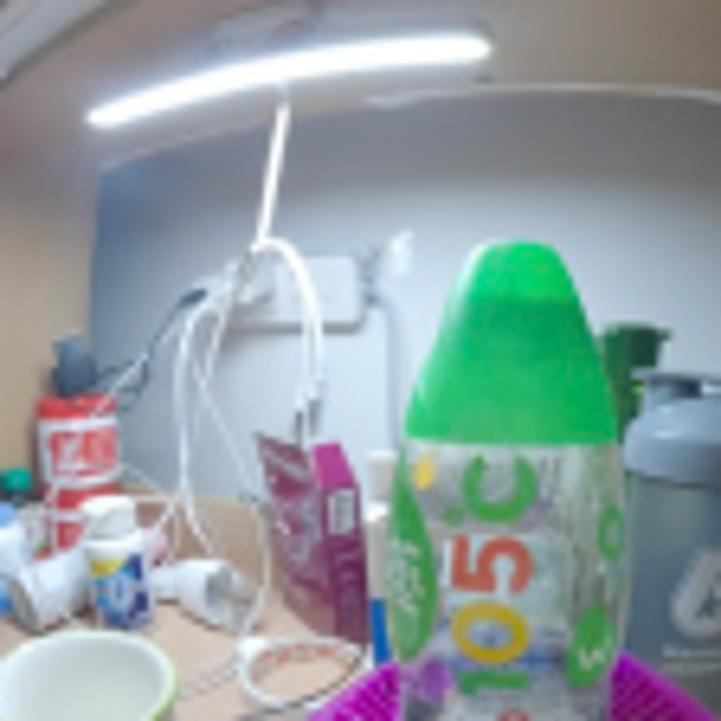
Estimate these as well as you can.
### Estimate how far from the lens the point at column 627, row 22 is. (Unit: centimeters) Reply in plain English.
The distance from the camera to the point at column 627, row 22 is 28.4 centimeters.

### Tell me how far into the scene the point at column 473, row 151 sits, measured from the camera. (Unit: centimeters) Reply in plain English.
The z-distance from the camera to the point at column 473, row 151 is 57.5 centimeters.

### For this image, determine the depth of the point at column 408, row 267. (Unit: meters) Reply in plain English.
The distance from the camera to the point at column 408, row 267 is 0.606 meters.

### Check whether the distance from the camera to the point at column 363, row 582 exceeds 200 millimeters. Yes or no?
yes

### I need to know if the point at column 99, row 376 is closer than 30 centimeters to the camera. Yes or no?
no

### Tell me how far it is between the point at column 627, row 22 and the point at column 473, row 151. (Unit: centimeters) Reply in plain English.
The Euclidean distance from the point at column 627, row 22 to the point at column 473, row 151 measures 29.3 centimeters.

